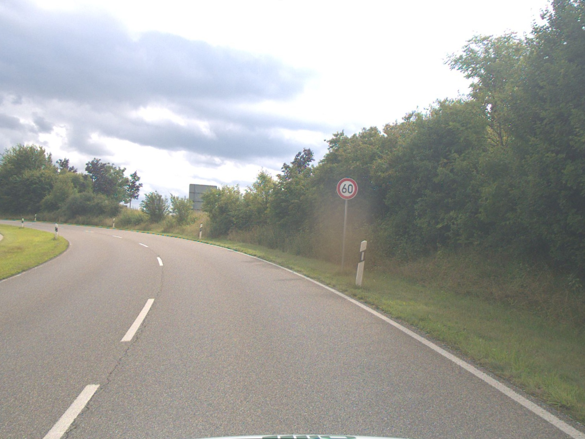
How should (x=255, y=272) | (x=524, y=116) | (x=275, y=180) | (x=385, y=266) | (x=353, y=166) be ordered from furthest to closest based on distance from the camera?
(x=275, y=180), (x=353, y=166), (x=385, y=266), (x=255, y=272), (x=524, y=116)

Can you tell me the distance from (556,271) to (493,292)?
1.37 meters

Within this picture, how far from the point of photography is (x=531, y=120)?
1183cm

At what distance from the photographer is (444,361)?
253 inches

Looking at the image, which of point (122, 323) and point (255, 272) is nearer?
point (122, 323)

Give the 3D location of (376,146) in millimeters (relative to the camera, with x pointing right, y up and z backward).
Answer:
(3062, 2563, -21685)

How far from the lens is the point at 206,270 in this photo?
55.5 feet

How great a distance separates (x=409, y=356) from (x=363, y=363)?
70cm

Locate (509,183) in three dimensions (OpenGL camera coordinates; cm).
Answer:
(499, 78, -1370)

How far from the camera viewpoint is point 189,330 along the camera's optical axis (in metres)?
8.00

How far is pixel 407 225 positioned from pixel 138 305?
12.4m

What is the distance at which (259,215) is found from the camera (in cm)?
3825

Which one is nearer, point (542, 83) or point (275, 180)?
point (542, 83)

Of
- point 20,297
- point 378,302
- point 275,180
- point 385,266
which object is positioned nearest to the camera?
point 378,302

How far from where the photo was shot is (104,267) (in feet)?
59.2

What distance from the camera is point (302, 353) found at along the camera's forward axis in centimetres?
684

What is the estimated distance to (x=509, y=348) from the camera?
22.0 feet

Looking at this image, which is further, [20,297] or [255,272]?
[255,272]

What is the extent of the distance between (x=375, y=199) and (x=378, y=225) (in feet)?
10.6

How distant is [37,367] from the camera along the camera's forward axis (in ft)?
20.0

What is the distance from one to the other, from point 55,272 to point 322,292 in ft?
28.1

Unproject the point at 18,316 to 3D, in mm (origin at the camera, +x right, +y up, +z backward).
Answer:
(-4293, -1453, -9163)

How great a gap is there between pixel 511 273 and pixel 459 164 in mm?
4121
